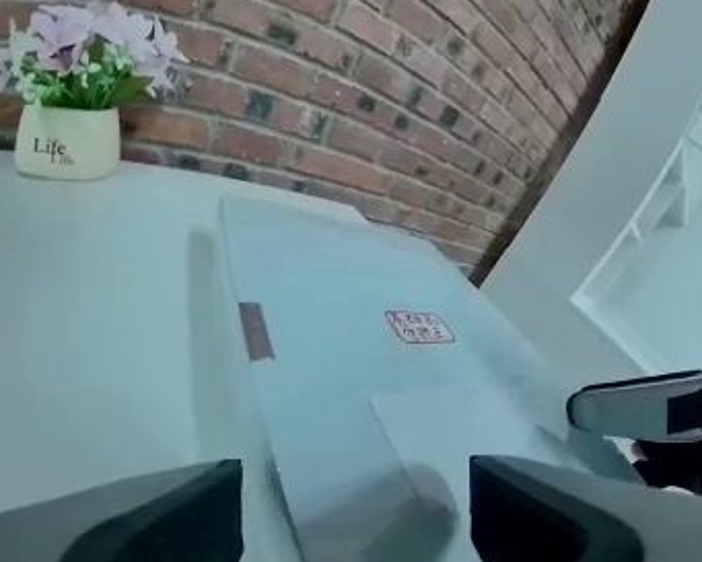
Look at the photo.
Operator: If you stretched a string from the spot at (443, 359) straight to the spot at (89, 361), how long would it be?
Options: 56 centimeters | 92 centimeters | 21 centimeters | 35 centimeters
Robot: 21 centimeters
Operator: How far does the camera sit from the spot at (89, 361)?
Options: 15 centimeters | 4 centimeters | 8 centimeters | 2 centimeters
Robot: 15 centimeters
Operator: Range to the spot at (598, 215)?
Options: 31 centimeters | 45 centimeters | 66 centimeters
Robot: 66 centimeters
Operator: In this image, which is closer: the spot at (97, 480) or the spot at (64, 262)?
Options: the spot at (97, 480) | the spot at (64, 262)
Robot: the spot at (97, 480)
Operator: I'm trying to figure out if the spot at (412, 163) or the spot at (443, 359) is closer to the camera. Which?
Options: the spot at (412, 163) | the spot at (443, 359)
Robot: the spot at (443, 359)
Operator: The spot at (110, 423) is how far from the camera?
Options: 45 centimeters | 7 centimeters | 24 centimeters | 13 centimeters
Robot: 13 centimeters
